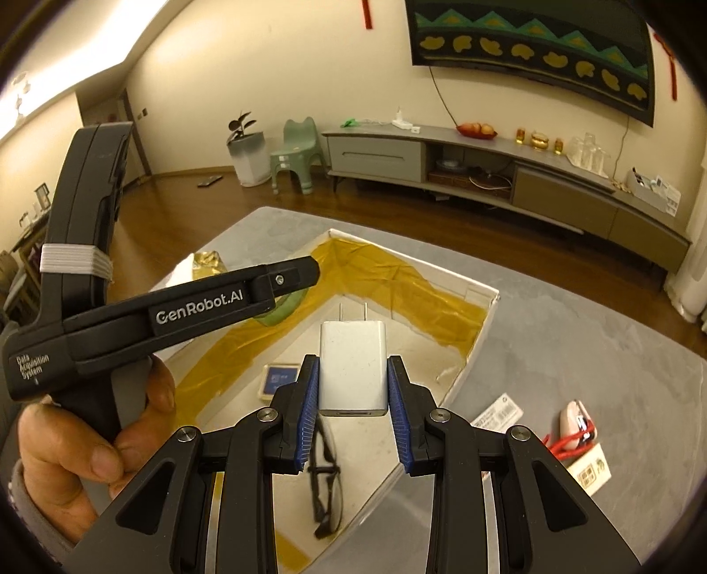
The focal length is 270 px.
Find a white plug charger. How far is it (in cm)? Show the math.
Location: (353, 371)
Edge pixels: (353, 320), (353, 417)
Size in pixels = 417 - 320 = 97 px
Physical size: about 4.3 cm
Depth = focal length * physical size / size in pixels = 270 * 4.3 / 97 = 12.0 cm
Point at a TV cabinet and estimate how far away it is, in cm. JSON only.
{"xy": [486, 163], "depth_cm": 134.7}
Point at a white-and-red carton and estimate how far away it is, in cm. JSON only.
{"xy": [496, 413], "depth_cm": 24.8}
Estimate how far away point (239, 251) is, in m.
0.567
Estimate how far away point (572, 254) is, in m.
1.089
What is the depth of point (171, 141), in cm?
288.1
